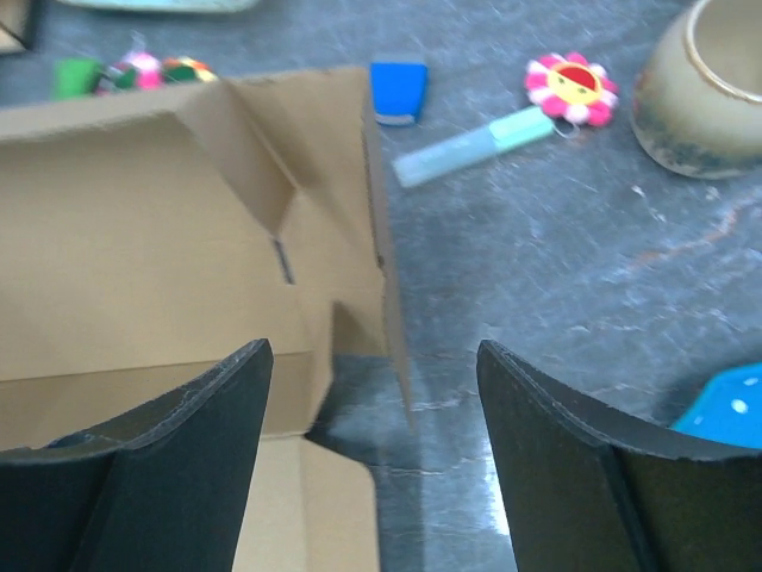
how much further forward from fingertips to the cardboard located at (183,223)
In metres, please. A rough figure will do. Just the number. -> 0.11
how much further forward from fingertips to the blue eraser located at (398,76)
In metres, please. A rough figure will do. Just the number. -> 0.26
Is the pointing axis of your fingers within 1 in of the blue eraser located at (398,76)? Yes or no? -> no
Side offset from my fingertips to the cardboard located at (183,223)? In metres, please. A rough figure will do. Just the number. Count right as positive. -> -0.10
